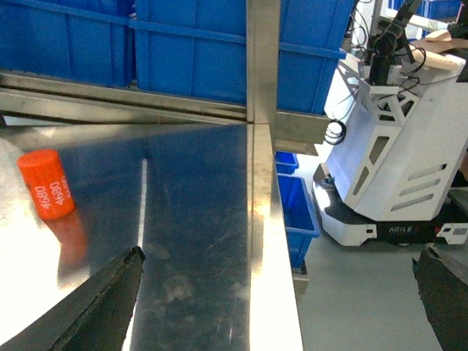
Q1. Compared with the jaws, is the capacitor near (x=40, y=166) on the left or the right?
A1. left

Q2. Is the gripper going to be short of the capacitor near (x=40, y=166) even after moving 54 centimeters in the direction it points?
A2. nope

